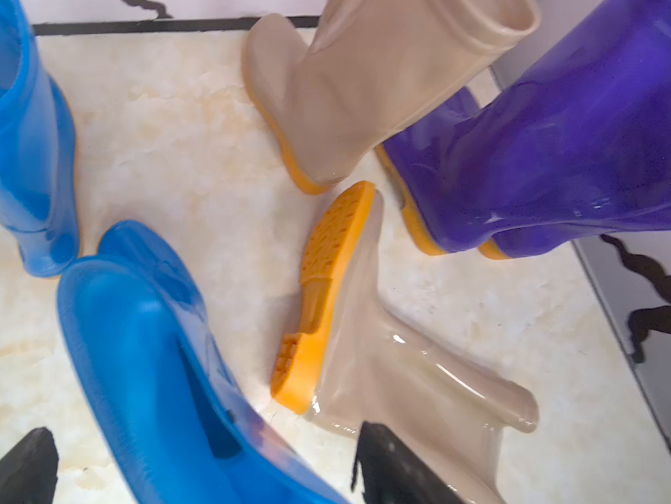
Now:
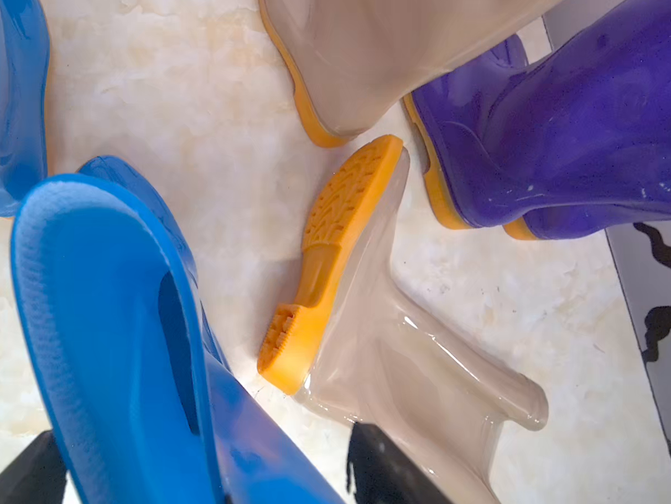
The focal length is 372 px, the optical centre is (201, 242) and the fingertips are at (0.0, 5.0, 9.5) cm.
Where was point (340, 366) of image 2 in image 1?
[342, 384]
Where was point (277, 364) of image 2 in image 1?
[287, 387]
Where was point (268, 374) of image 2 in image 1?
[280, 397]
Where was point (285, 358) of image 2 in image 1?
[293, 381]
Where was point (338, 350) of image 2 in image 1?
[339, 370]
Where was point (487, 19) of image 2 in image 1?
[417, 95]
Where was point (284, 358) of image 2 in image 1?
[292, 381]
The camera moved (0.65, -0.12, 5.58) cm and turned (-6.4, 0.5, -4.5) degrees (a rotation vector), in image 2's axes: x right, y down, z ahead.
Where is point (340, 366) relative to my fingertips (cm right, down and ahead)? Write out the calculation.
In image 1: (342, 384)
Lens distortion: small, but non-square pixels can throw off triangulation
Estimated depth ≈ 31.3 cm
Right of the camera ≈ 11.7 cm
Down from the camera ≈ 9.7 cm
Offset = (right, down, depth) - fingertips = (11.7, 9.7, 31.3) - (0.0, 5.0, 9.5) = (11.7, 4.7, 21.8) cm
If I closed now, would that point be between the fingertips? no
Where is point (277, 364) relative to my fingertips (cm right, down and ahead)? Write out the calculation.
In image 1: (287, 387)
Lens distortion: small, but non-square pixels can throw off triangulation
Estimated depth ≈ 30.4 cm
Right of the camera ≈ 6.2 cm
Down from the camera ≈ 9.3 cm
Offset = (right, down, depth) - fingertips = (6.2, 9.3, 30.4) - (0.0, 5.0, 9.5) = (6.2, 4.3, 20.9) cm
If I closed now, would that point be between the fingertips? no
